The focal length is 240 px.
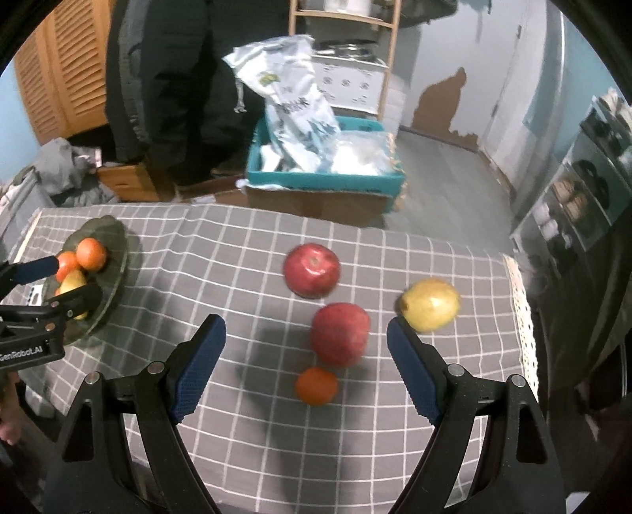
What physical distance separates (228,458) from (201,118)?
0.736 m

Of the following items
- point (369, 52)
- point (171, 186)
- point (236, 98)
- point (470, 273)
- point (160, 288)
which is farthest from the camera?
point (171, 186)

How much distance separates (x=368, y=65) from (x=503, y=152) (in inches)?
52.92

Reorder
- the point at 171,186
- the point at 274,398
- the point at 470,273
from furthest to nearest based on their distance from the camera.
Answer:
the point at 171,186
the point at 470,273
the point at 274,398

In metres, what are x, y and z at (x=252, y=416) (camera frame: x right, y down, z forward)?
(-0.060, 0.183, 0.229)

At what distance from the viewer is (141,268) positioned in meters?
0.318

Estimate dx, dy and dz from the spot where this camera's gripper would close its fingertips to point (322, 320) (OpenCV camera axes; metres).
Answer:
(0.017, 0.033, 0.129)

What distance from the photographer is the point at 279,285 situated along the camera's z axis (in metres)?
0.330

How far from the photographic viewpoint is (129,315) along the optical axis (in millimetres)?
267

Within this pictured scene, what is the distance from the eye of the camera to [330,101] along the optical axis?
624 millimetres

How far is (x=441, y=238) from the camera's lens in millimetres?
874

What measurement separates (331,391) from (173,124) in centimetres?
64.6

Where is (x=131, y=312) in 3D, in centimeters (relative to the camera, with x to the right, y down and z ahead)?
(-24.1, 7.9, 26.9)

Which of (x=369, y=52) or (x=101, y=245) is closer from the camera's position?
(x=101, y=245)

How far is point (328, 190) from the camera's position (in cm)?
51.7

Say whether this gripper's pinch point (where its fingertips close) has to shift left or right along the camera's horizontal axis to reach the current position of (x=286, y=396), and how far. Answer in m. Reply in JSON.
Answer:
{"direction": "left", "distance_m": 0.023}

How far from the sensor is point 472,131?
4.193ft

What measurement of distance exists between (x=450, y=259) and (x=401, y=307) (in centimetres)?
13.1

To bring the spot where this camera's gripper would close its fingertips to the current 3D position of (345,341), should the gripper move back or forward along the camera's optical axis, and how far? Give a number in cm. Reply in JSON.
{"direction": "forward", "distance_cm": 11.1}

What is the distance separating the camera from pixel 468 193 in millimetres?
1078

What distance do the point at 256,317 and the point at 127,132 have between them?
0.659m

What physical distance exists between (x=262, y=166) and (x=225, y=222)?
258 mm

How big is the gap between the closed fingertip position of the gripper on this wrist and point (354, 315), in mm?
132

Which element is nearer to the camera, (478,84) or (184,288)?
(184,288)

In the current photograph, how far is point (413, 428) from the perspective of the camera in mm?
224

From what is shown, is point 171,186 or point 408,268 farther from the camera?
point 171,186

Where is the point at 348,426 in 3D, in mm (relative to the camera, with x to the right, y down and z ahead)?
(49, 197, 229)
